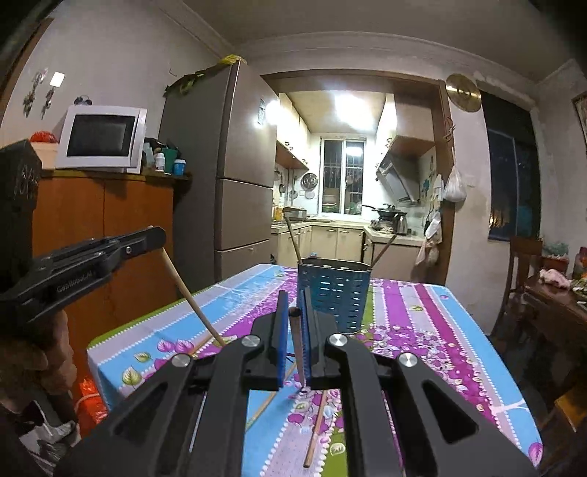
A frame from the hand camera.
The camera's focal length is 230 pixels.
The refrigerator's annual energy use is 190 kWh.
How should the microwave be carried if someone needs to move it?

Unplugged, with both hands underneath

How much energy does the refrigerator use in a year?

The refrigerator uses 190 kWh a year.

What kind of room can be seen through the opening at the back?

A kitchen

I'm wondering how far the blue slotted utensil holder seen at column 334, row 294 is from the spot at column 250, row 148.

104.1 centimeters.

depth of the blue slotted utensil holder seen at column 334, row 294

43.6 centimeters.

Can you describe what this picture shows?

A robot's black gripper reaches over a table with a colourful patterned cloth, where a dark blue basket and several sticks can be seen, with a kitchen in the background.

